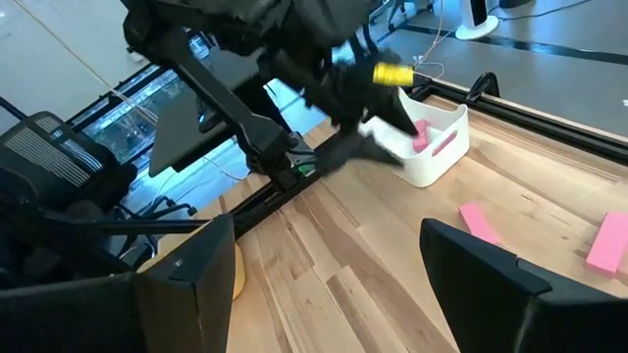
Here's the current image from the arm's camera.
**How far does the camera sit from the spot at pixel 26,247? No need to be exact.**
6 feet

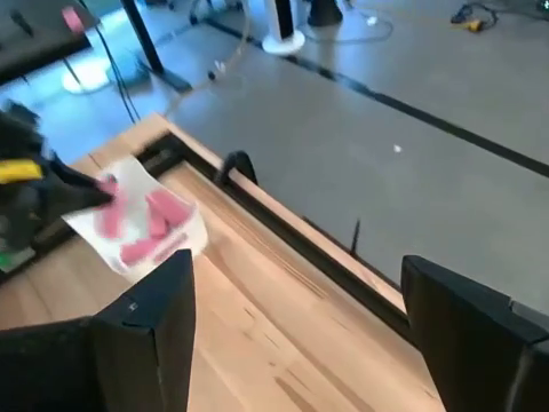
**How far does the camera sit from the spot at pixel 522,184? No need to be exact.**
5 feet

